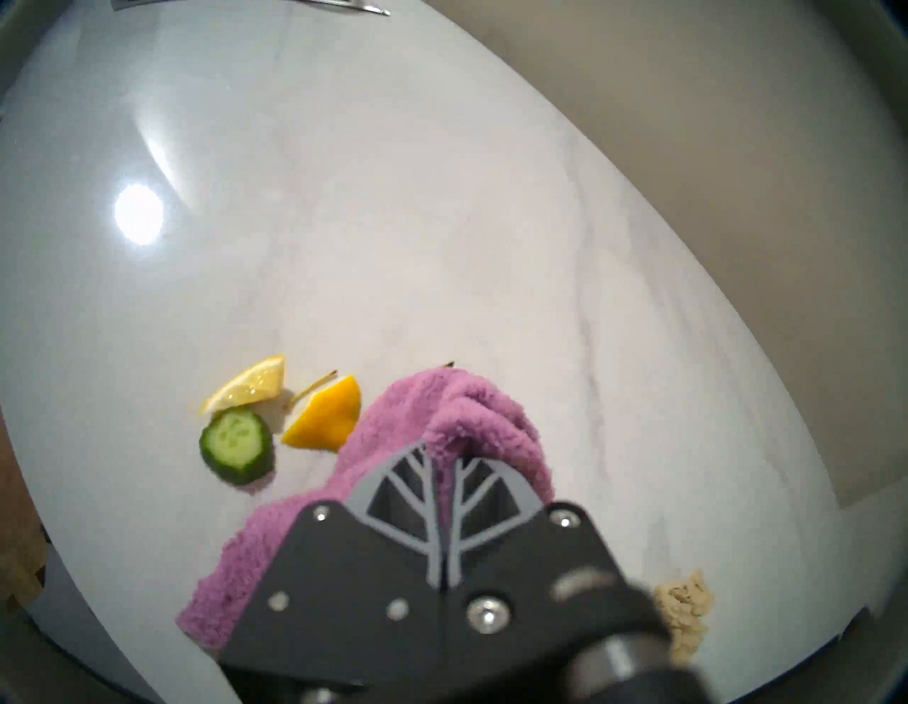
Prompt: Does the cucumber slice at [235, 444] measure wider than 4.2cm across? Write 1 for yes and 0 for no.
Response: 0

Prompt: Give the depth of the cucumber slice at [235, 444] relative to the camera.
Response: approx. 12.1cm

